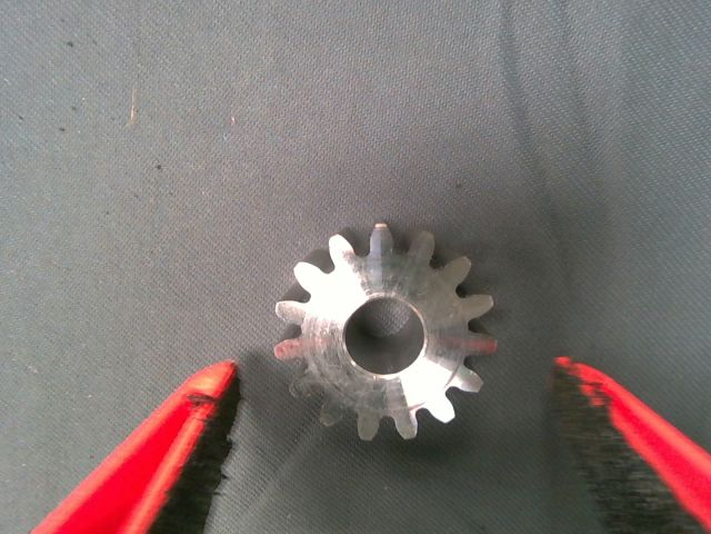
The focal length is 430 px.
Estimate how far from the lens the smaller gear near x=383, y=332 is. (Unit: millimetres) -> 101
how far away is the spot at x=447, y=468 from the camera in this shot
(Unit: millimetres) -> 112
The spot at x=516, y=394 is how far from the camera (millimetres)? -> 109
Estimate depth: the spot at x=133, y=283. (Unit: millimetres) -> 109
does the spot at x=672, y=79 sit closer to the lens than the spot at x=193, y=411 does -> No
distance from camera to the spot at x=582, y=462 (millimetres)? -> 81
